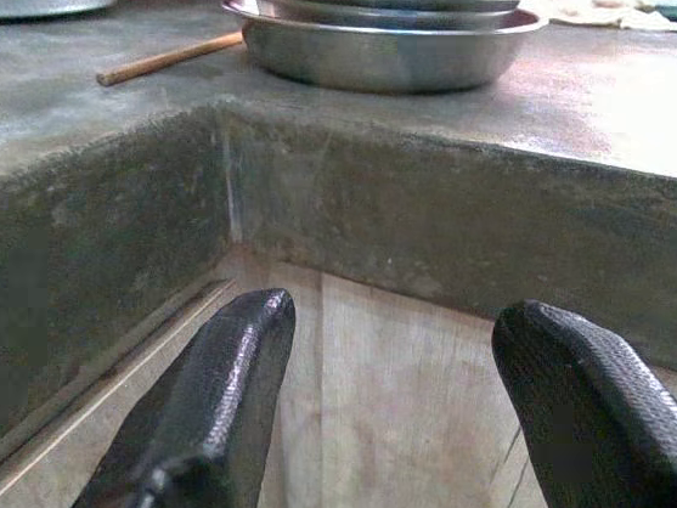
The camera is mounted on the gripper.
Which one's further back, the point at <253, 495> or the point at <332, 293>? point at <332, 293>
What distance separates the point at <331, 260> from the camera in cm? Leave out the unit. 23.5
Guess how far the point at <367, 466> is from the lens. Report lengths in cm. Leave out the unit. 35.8
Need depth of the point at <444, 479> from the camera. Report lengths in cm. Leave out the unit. 32.8
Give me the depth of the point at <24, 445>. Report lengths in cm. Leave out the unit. 17.2
